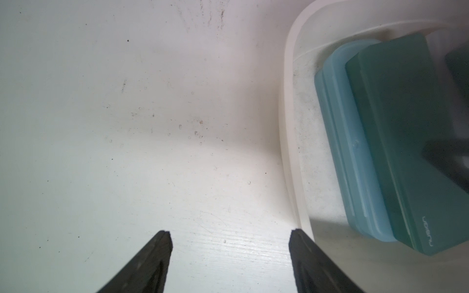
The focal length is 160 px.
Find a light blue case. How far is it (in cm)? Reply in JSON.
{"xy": [337, 139], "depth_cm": 20.2}
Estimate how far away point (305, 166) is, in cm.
21.9
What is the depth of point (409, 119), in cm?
16.1
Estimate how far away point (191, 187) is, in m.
0.212
